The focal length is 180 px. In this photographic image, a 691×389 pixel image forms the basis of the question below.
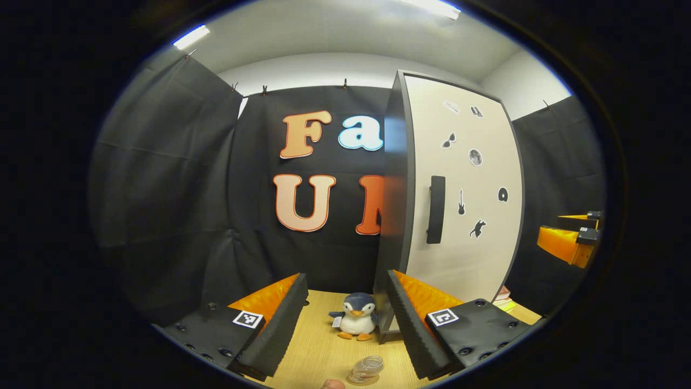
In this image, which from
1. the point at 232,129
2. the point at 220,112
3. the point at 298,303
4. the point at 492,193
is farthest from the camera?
the point at 232,129

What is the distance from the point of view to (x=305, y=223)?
30.91 inches

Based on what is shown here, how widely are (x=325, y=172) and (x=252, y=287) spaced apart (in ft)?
2.824

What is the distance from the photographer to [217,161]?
2.362 feet

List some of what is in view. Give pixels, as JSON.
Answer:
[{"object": "wooden table", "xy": [318, 351]}, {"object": "coaster", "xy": [368, 382]}]

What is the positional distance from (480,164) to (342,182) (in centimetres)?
57.4

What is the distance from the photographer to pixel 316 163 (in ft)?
2.644

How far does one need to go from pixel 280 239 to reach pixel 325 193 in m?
0.359

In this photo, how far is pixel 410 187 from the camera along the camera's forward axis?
331 millimetres

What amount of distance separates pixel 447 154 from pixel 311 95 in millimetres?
921

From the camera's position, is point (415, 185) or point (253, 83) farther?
point (253, 83)

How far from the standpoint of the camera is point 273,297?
0.096 metres

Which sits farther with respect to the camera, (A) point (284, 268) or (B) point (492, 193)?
(A) point (284, 268)

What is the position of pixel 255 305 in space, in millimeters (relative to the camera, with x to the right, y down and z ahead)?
(-59, 82, 80)

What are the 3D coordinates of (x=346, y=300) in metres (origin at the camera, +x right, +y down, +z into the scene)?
(0.007, 0.366, 0.443)

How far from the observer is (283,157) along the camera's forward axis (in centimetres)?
82.1

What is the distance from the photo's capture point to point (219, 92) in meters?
0.622

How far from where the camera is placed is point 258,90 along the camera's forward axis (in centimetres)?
88.9
